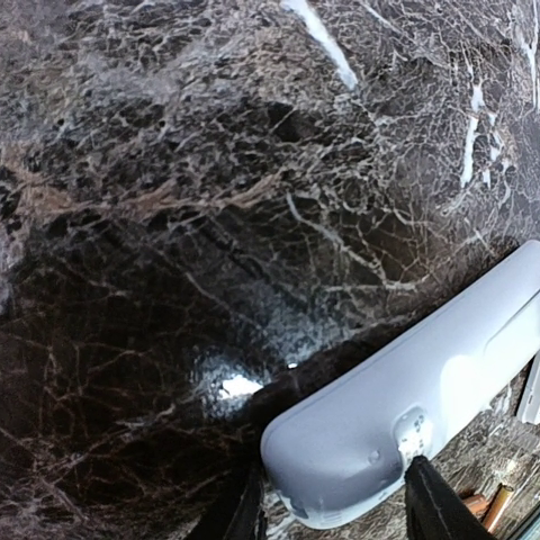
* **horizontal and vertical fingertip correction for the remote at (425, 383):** right by 24mm, up by 19mm
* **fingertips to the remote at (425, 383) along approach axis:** 16mm
